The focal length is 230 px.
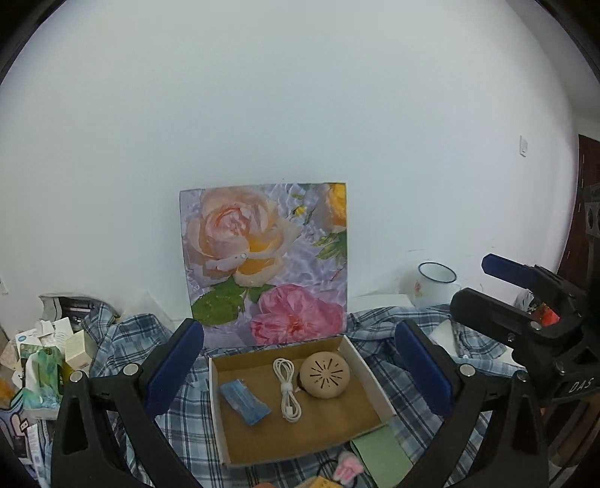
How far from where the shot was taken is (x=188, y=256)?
370 millimetres

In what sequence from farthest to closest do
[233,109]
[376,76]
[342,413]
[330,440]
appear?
[376,76], [233,109], [342,413], [330,440]

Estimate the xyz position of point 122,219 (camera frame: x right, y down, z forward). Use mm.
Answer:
(-351, -67, 355)

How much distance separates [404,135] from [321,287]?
0.39 metres

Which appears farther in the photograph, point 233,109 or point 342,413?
point 233,109

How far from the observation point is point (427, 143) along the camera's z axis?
0.47m

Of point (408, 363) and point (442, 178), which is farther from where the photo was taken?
point (442, 178)

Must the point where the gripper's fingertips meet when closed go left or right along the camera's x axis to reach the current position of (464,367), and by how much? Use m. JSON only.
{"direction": "right", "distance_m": 0.063}

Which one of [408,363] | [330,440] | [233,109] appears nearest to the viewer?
[408,363]

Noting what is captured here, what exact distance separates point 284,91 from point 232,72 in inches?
4.21

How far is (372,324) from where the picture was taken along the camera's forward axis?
45.1cm

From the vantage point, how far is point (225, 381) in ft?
1.07

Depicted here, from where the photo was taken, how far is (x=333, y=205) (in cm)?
40.5

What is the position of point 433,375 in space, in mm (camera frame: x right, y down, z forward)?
(51, 46, 68)

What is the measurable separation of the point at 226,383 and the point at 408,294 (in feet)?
1.69

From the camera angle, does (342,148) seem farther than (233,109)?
Yes

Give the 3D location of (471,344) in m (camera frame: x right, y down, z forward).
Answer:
(0.379, 0.201, 0.377)

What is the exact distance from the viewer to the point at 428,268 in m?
0.54

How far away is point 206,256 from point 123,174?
23.9 cm

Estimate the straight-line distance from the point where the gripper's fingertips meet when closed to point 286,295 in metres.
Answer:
0.28

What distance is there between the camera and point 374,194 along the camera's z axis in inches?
19.03

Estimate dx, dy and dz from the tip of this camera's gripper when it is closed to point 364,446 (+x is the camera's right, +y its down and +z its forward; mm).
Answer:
(84, 215, 82)

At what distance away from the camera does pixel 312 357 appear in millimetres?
350

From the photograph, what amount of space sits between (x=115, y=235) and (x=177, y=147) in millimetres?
221

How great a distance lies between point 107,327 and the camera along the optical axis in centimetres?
31.3

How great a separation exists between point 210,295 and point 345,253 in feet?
0.84

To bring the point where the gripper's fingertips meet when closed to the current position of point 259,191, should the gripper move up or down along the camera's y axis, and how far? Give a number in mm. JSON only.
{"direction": "up", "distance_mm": 140}
